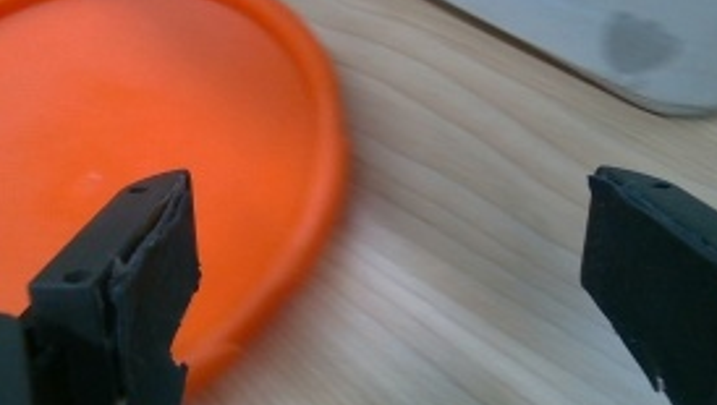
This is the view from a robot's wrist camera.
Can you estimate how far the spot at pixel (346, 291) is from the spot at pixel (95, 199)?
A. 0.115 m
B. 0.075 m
B. 0.075 m
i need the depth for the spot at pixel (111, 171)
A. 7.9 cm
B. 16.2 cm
B. 16.2 cm
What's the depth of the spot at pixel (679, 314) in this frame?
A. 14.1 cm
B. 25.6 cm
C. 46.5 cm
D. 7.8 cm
D. 7.8 cm
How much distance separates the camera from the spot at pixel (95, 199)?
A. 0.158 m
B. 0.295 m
A. 0.158 m
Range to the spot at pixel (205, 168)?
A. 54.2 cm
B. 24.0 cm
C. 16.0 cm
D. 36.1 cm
C. 16.0 cm
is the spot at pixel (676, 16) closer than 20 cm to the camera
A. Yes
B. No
A. Yes
